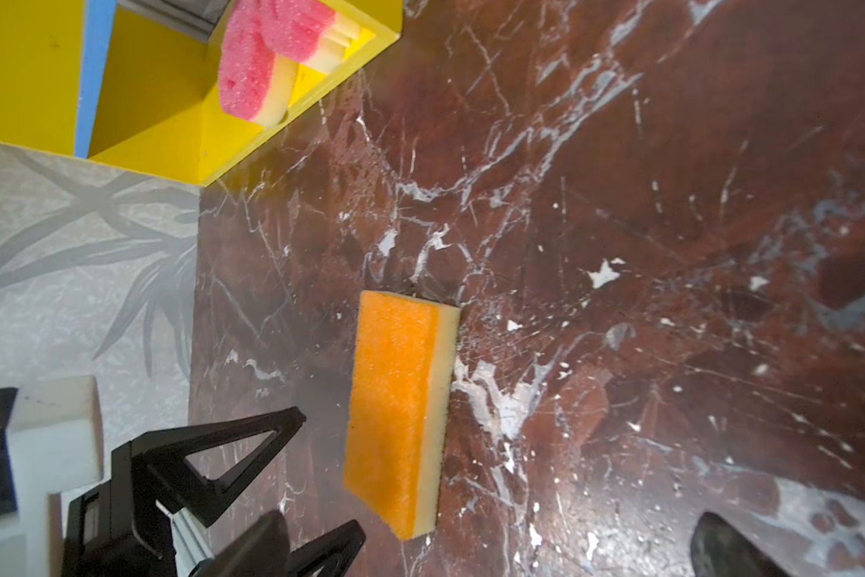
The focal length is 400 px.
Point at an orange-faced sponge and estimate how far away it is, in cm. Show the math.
Location: (406, 328)
Opposite edges: (386, 522), (410, 297)
Span in the image = √((410 - 386)² + (522 - 297)²) = 226 px
Actual span ≈ 11.7 cm
Distance from the camera = focal length · actual span / span in the image = 400 · 11.7 / 226 = 20.7 cm
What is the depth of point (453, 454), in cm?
21.6
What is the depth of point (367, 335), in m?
0.241
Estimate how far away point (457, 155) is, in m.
0.223
